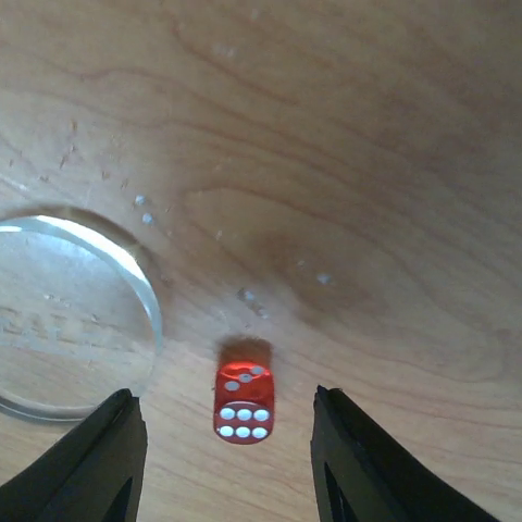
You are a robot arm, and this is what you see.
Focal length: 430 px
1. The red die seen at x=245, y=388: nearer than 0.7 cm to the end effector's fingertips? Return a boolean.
False
